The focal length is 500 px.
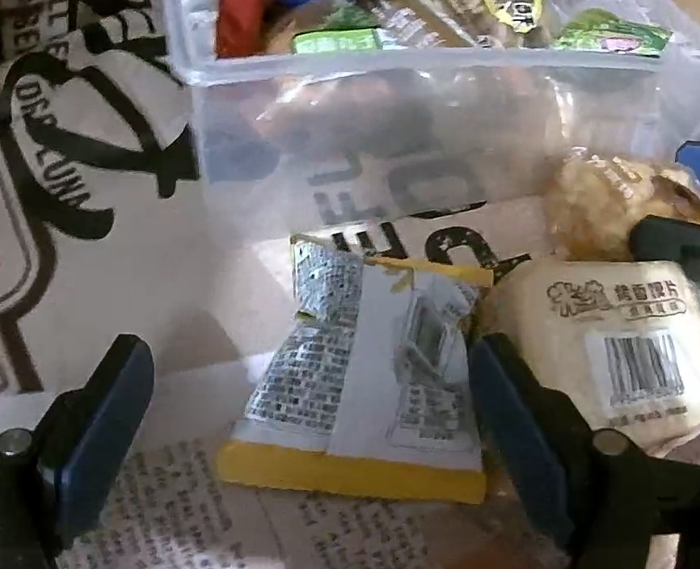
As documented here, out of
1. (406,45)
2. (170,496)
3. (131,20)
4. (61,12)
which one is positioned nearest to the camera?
(170,496)

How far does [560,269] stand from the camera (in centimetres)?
12.8

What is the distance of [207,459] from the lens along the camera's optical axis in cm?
11.9

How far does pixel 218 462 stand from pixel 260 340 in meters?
0.038

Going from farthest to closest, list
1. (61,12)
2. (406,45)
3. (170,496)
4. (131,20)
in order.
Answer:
1. (131,20)
2. (61,12)
3. (406,45)
4. (170,496)

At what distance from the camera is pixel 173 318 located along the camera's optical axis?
0.139m

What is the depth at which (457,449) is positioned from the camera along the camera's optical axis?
12.1cm

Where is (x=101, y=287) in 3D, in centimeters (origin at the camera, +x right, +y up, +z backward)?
(-7.5, -0.3, -13.8)

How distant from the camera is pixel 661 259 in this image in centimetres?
14.4

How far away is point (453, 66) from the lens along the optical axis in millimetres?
112

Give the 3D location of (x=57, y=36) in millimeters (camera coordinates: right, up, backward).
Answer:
(-133, 109, -176)

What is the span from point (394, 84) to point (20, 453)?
11.4 centimetres

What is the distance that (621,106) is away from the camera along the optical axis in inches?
6.36

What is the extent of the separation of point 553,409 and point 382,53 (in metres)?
0.085

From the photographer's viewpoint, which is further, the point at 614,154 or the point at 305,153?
the point at 614,154

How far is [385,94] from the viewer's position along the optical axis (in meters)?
0.118

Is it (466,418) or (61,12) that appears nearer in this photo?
(466,418)

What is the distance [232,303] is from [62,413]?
0.072 meters

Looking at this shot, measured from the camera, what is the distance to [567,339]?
11.7 cm

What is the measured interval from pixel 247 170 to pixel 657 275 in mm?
127

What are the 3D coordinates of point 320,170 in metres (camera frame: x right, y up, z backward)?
(-0.008, 0.032, -0.138)

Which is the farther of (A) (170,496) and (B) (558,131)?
(B) (558,131)

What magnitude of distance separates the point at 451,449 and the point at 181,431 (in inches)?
2.73
